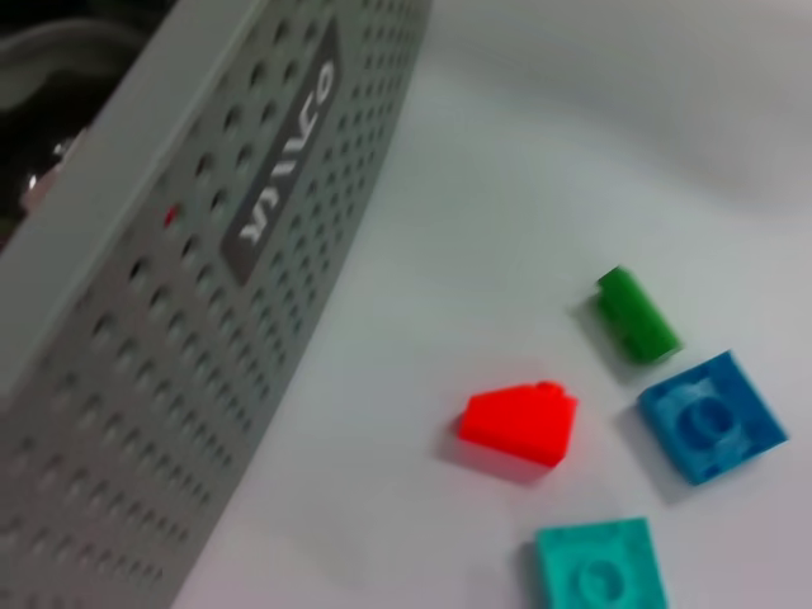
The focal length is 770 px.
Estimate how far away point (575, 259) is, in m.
0.270
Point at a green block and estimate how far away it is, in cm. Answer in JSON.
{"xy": [593, 565], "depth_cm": 22.0}
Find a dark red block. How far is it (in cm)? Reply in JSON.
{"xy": [523, 421], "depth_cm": 23.1}
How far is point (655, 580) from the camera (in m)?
0.217
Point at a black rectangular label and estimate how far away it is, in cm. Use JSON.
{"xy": [249, 231], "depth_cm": 15.3}
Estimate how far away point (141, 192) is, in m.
0.096
